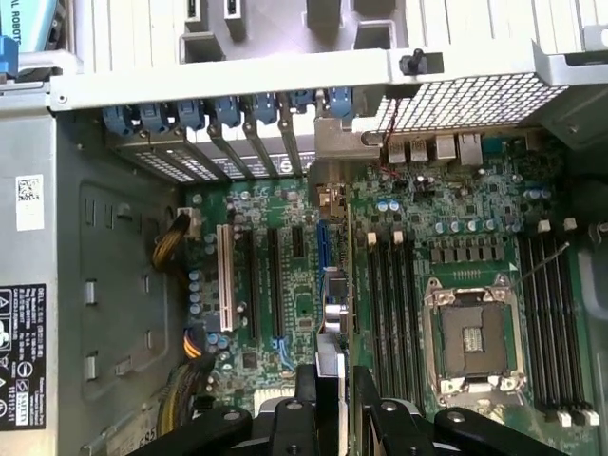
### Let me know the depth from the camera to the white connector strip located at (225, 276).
The white connector strip located at (225, 276) sits about 30.4 centimetres away.

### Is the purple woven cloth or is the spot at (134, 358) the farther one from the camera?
I can't spot any purple woven cloth.

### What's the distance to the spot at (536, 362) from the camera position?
Its depth is about 29.5 centimetres.

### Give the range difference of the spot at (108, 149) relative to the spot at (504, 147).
-9.4 centimetres, approximately.

